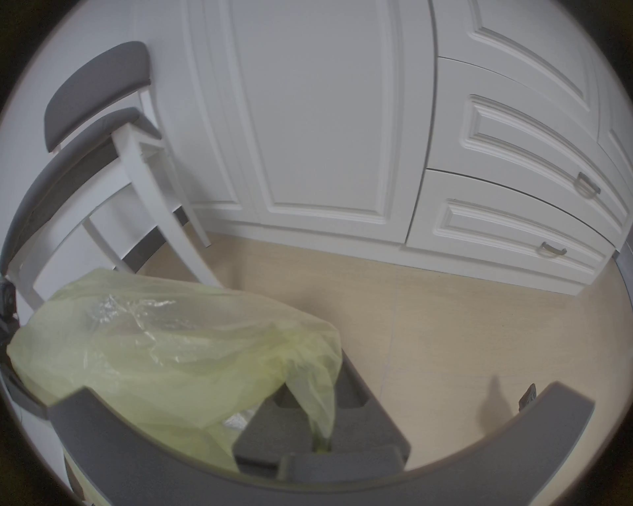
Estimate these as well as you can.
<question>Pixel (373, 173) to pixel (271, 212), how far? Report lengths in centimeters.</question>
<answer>28.0 centimeters</answer>
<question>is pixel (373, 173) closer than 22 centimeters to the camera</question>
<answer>no</answer>
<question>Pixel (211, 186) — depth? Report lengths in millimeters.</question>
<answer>453 millimeters</answer>
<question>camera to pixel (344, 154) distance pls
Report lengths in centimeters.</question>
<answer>28.2 centimeters</answer>
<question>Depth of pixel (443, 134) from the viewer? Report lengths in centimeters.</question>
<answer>19.3 centimeters</answer>
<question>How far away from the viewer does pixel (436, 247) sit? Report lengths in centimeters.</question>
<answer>34.5 centimeters</answer>
